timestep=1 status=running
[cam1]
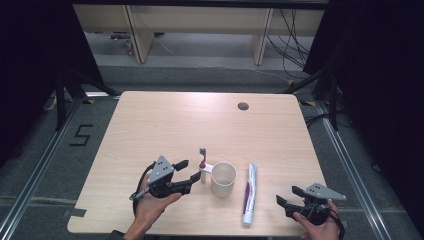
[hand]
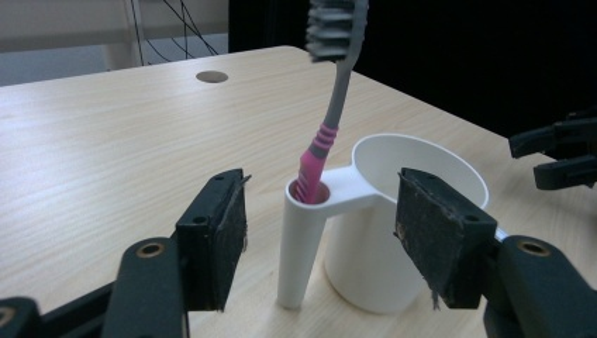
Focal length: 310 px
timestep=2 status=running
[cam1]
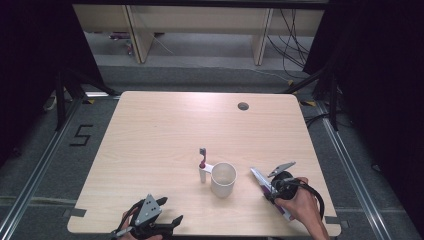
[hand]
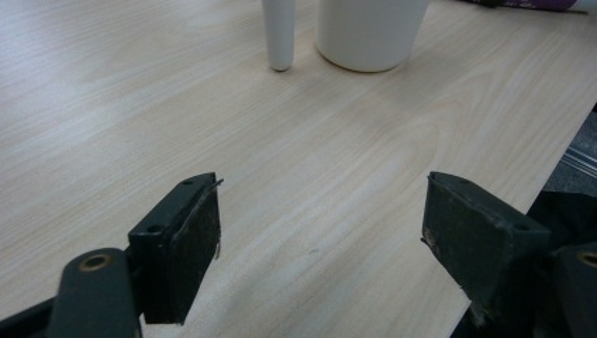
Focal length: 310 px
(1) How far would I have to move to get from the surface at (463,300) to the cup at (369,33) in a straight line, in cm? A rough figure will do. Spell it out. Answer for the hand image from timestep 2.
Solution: fifteen centimetres
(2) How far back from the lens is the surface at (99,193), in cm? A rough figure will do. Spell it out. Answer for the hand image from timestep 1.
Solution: twenty-five centimetres
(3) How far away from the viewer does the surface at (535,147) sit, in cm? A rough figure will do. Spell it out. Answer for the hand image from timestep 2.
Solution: seventeen centimetres
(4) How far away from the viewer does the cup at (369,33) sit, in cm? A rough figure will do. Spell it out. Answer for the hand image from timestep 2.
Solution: nineteen centimetres
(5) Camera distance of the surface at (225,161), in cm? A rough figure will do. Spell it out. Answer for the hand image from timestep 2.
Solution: sixteen centimetres
